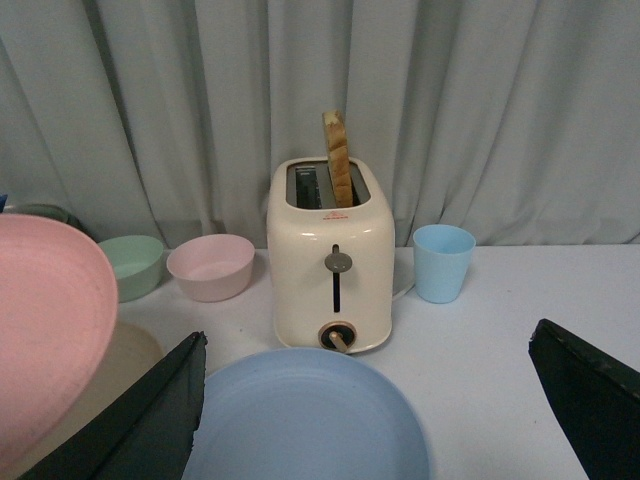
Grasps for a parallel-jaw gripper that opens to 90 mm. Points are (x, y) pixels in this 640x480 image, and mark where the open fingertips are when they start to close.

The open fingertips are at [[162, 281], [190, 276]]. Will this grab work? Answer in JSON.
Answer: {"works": true}

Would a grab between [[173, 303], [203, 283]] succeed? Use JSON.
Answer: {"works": true}

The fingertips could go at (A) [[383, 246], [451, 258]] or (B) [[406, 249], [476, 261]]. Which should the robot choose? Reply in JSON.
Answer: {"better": "B", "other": "blocked"}

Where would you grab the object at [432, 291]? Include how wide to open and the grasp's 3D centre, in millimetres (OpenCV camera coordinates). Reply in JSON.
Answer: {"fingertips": [[405, 250], [477, 262]], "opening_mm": 90, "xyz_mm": [154, 15, 510]}

